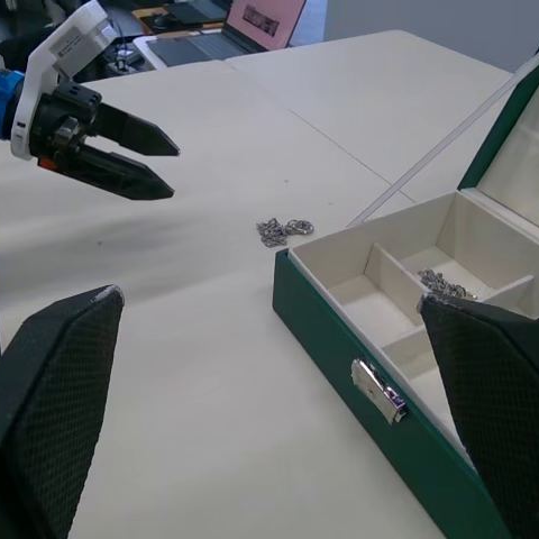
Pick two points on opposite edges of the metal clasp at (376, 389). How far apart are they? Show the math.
Real span ≈ 3.7 cm
Edges: (352, 362), (401, 418)
Span in the image = √((401 − 352)² + (418 − 362)²) = 74 px
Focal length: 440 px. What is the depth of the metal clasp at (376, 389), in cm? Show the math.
Depth = focal length × real span ÷ span in the image = 440 × 3.7 ÷ 74 = 22.0 cm
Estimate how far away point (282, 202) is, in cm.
43.5
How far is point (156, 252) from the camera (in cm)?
38.3
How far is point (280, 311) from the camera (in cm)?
32.1
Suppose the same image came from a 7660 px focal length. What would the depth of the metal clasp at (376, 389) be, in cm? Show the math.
Depth = focal length × real span ÷ span in the image = 7660 × 3.7 ÷ 74 = 383.0 cm
